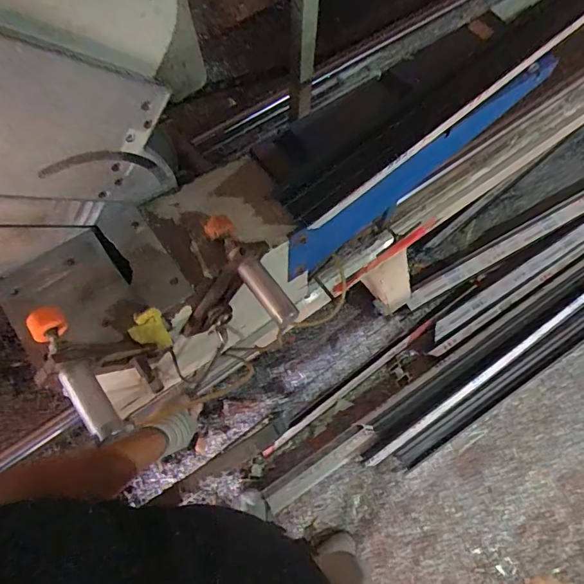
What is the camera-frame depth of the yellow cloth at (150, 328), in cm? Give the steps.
Edge pixels: (127, 330), (169, 330)
Actual size parallel to the image plane ≈ 5.6 cm
Size in the image = 169 - 127 = 42 px
Focal length ≈ 460 px
Distance from the camera = focal length · actual size / size in the image = 460 · 5.6 / 42 = 61.3 cm
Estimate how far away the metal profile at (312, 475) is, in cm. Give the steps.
Edge pixels: (268, 503), (372, 428)
Actual size parallel to the image plane ≈ 39.7 cm
Size in the image = √((372 - 268)² + (503 - 428)²) = 128 px
Distance from the camera = focal length · actual size / size in the image = 460 · 39.7 / 128 = 142.7 cm
